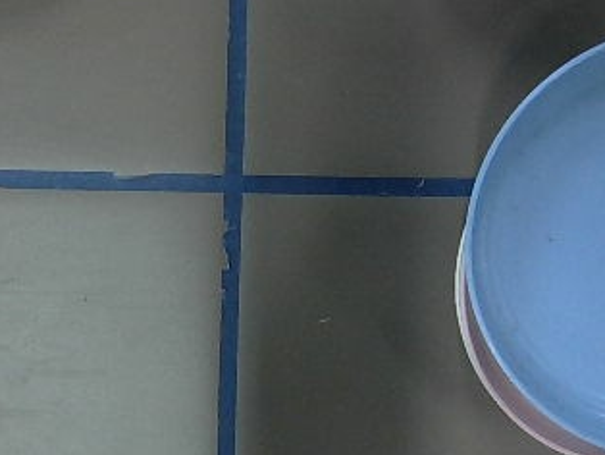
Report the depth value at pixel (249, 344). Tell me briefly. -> Depth: 495mm.
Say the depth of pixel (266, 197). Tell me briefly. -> Roughly 489mm.
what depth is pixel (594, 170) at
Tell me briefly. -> 492mm.
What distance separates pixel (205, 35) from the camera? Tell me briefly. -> I'd estimate 477mm.
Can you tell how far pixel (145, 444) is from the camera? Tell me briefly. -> That's 493mm.
